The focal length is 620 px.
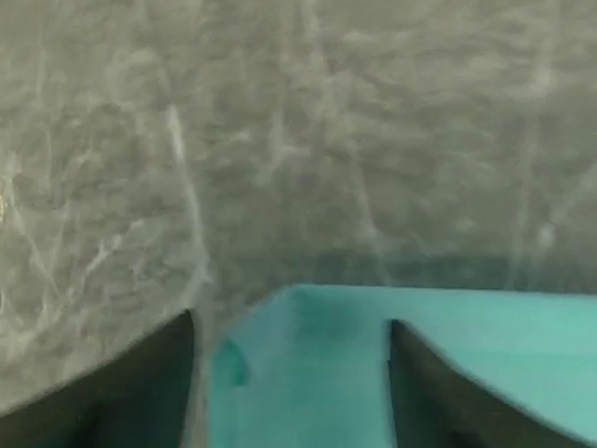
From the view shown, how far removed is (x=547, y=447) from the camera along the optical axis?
7.4cm

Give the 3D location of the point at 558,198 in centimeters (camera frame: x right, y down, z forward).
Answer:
(19.8, -2.0, 46.3)

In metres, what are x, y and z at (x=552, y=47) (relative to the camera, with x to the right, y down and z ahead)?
(0.188, -0.130, 0.455)

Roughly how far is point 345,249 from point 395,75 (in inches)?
4.65

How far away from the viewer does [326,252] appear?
387 millimetres

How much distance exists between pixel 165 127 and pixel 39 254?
9.6 centimetres

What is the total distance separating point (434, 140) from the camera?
41.7 cm

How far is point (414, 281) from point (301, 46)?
0.556 ft

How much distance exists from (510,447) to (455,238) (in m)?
0.36

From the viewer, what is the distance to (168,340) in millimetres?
127

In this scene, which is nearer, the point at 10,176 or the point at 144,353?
the point at 144,353

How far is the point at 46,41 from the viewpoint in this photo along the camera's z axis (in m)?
0.32

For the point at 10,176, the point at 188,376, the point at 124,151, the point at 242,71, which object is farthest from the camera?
the point at 242,71

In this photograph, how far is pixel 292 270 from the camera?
37.8 centimetres

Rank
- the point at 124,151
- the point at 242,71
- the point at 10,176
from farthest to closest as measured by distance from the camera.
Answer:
the point at 242,71, the point at 124,151, the point at 10,176

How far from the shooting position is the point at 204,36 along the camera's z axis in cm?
35.4

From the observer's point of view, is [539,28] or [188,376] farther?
[539,28]

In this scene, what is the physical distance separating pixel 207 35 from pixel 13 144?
121 millimetres

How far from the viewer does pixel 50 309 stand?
32.5 cm

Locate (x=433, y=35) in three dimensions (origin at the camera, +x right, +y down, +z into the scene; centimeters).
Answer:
(9.0, -12.6, 41.4)

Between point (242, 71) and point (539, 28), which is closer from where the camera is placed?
point (242, 71)

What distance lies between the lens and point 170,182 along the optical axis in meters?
0.35
